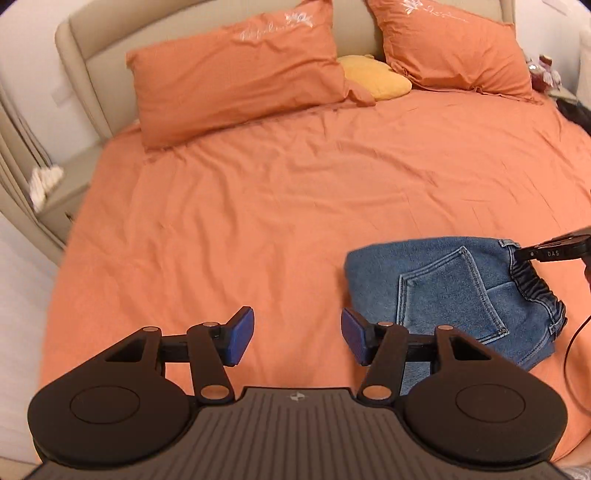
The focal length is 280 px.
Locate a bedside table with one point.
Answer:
(55, 192)

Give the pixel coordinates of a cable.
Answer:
(565, 364)

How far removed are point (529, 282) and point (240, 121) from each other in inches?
29.58

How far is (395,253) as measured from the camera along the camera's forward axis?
33.6 centimetres

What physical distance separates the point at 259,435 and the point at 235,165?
614mm

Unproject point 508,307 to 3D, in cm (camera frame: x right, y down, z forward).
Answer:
(27.0, 7.7, 26.7)

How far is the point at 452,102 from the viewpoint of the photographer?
645 mm

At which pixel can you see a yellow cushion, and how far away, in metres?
(377, 76), 0.679 metres

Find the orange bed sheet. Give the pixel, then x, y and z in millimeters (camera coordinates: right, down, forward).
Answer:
[277, 207], at (-37, -74, 499)

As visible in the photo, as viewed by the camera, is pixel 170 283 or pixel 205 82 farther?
pixel 205 82

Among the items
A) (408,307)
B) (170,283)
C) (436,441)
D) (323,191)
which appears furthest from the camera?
(323,191)

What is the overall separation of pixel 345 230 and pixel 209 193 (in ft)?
0.97

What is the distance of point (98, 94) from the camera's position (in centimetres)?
72.1

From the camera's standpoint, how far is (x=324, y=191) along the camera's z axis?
0.51 m

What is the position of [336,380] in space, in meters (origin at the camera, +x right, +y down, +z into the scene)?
(0.049, 0.169, 0.315)

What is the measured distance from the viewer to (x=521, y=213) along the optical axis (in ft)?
1.33

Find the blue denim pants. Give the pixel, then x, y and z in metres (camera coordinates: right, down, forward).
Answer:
(451,295), at (0.191, 0.060, 0.298)

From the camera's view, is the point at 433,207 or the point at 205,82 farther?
the point at 205,82

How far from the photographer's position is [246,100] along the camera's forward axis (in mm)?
646

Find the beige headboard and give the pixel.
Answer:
(85, 55)

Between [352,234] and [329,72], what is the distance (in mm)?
489

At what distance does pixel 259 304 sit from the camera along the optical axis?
389 millimetres

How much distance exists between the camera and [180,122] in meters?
0.66
